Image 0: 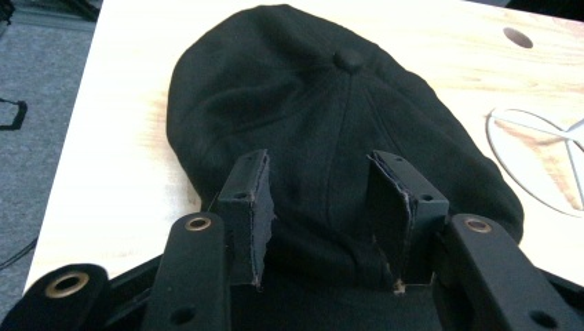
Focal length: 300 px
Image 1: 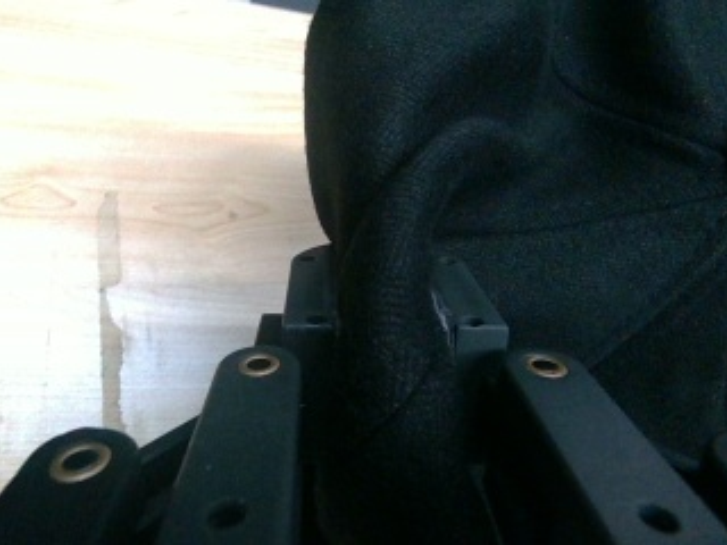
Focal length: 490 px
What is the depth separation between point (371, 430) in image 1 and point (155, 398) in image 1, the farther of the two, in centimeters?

13.0 cm

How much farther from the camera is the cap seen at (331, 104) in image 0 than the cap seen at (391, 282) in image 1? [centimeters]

11.4 cm

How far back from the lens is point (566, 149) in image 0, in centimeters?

32.6 cm

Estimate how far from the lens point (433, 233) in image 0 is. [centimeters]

7.7 cm

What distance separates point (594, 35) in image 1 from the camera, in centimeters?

17.4 cm

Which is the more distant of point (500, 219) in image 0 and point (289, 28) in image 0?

point (289, 28) in image 0

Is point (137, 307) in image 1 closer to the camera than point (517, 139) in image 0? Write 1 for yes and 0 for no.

1

